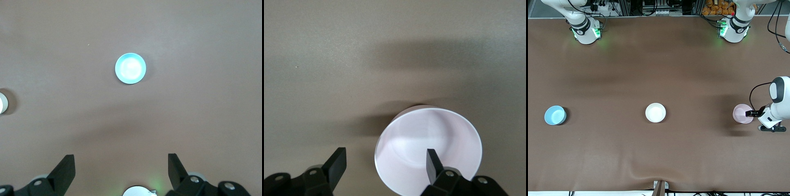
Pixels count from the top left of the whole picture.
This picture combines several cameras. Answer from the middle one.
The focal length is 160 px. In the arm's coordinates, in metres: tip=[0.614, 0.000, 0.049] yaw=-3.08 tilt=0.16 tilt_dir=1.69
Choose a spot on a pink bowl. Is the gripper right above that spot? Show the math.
Pink bowl: pixel (427, 143)
Spot straight below the gripper: (387, 141)
Error right in the picture ≈ 0.053 m
Error up in the picture ≈ -0.009 m
Picture right, in the arm's axes = (cos(yaw), sin(yaw)) = (cos(-3.08), sin(-3.08)) = (-0.998, -0.062)
Picture up, in the arm's axes = (-sin(yaw), cos(yaw)) = (0.062, -0.998)
Move = error right × picture right + error up × picture up = 0.053 × (-0.998, -0.062) + (-0.009) × (0.062, -0.998) = (-0.053, 0.006) m
New position = tip + move = (0.614, 0.000) + (-0.053, 0.006) = (0.561, 0.006) m
Distance to move = √((-0.053)² + 0.006²) = 0.053 m
Lined up (within 0.02 m)? 0.053 ≥ 0.02, so no
